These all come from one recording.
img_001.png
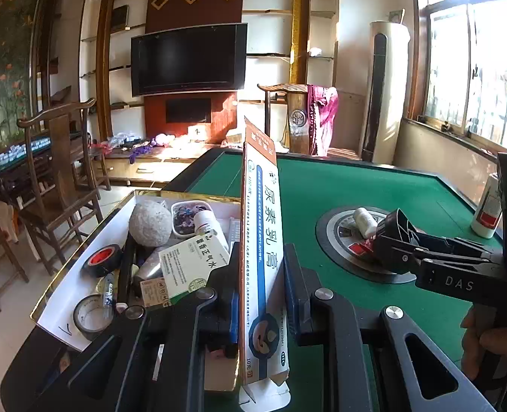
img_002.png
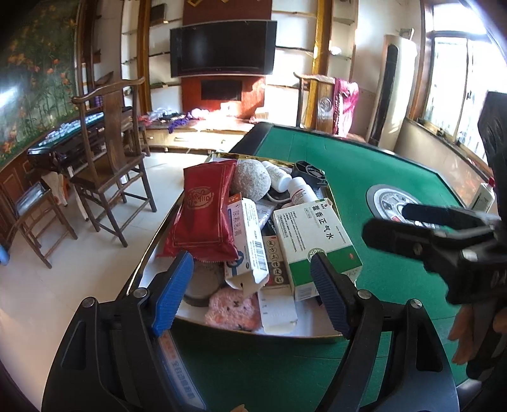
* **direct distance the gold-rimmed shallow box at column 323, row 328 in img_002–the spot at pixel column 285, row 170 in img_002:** 28.4 centimetres.
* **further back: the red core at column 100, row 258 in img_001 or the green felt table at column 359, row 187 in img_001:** The green felt table.
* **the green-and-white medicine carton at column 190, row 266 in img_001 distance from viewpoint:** 20.9 centimetres.
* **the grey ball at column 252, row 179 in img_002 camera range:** 25.2 centimetres.
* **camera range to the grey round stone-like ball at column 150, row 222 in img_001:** 27.1 centimetres.
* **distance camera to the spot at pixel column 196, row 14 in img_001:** 166.8 centimetres.
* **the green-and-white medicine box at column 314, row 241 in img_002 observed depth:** 17.5 centimetres.
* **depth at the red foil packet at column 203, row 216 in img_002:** 19.7 centimetres.
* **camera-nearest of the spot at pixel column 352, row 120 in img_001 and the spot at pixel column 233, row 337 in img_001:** The spot at pixel column 233, row 337 in img_001.
